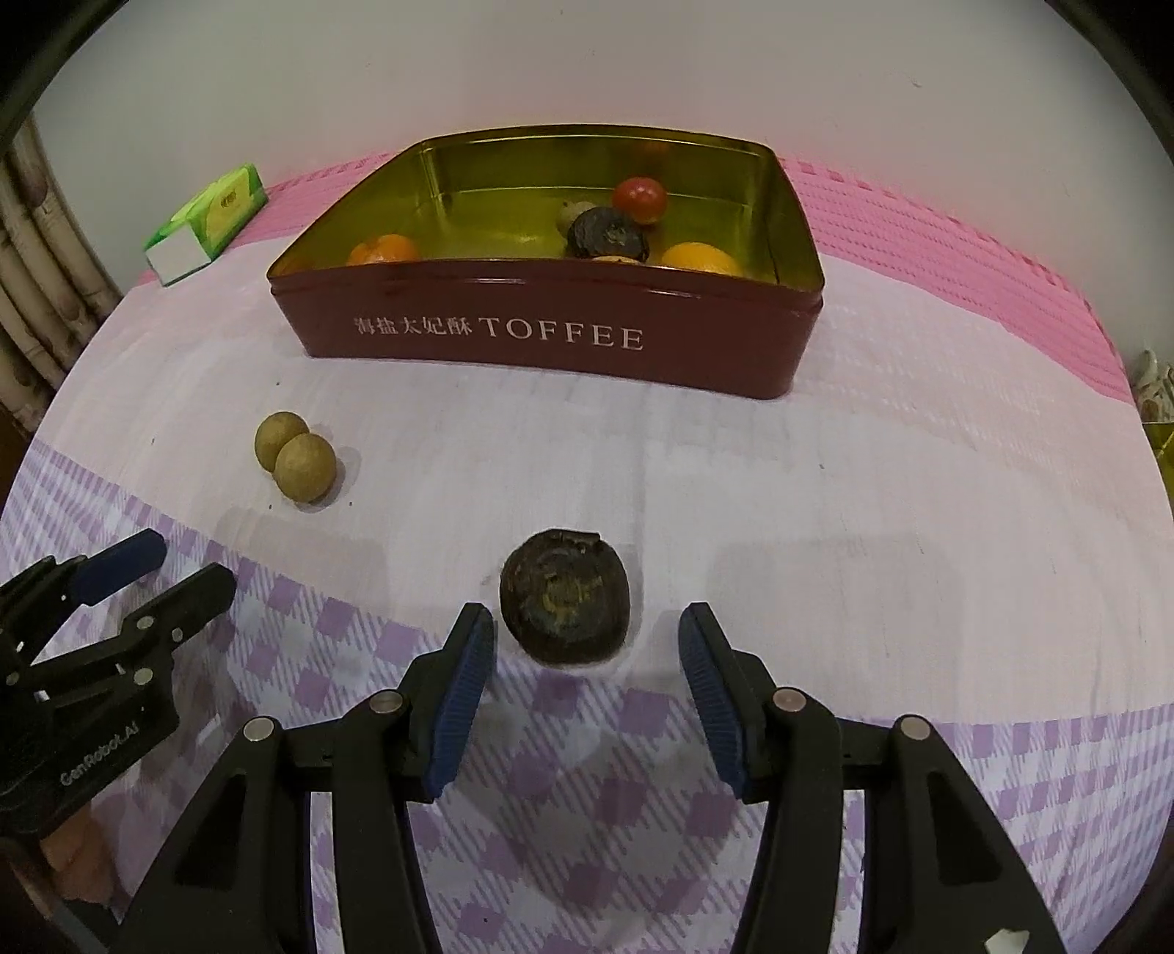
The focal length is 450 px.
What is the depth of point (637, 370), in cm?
16.4
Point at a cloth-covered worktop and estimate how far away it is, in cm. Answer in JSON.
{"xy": [880, 470], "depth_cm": 14.6}
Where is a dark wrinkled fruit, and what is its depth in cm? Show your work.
Position in the image: (565, 606)
Edges: (559, 529), (569, 666)
Apparent span = √((569 − 559)² + (666 − 529)²) = 137 px
True span ≈ 3.6 cm
Distance = focal length × true span ÷ apparent span = 450 × 3.6 ÷ 137 = 11.8 cm
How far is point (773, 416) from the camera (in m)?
0.16
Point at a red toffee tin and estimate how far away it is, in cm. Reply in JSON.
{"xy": [558, 335], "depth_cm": 15.7}
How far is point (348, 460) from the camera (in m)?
0.16
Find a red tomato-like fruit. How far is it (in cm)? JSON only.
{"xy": [640, 200], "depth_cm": 20.4}
